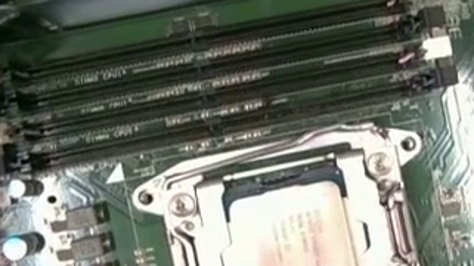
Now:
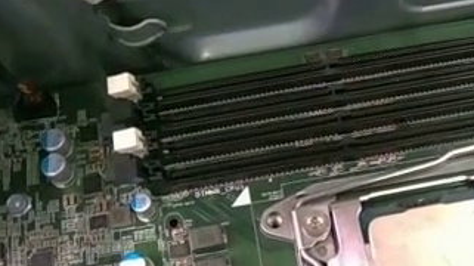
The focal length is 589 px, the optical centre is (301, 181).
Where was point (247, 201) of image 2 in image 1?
[120, 178]
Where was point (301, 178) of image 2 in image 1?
[172, 154]
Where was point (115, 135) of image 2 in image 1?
out of view
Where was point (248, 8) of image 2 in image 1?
out of view
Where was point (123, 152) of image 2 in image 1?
out of view
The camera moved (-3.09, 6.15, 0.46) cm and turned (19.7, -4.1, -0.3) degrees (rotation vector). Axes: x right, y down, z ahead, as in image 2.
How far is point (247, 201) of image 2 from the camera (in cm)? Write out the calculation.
Same point in image 1: (120, 178)
Lens distortion: small
Corrected for the turn = (120, 178) rotated by (-19.7, 4.1, 0.3) degrees = (156, 386)
Parallax in y = 386 - 201 = 185 px
Pixels from centre = 386 - 181 = 205 px
Depth = (focal length × move down - pixels from centre × move ahead) / parallax = (589 × 6.15 - 205 × 0.46) / 185 = (3622.35 - 94.3) / 185 = 3528.05 / 185 = 19.1 cm
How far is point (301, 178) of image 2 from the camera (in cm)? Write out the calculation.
Same point in image 1: (172, 154)
Lens distortion: small
Corrected for the turn = (172, 154) rotated by (-19.7, 4.1, 0.3) degrees = (211, 360)
Parallax in y = 360 - 178 = 182 px
Pixels from centre = 360 - 181 = 179 px
Depth = (focal length × move down - pixels from centre × move ahead) / parallax = (589 × 6.15 - 179 × 0.46) / 182 = (3622.35 - 82.34) / 182 = 3540.01 / 182 = 19.5 cm
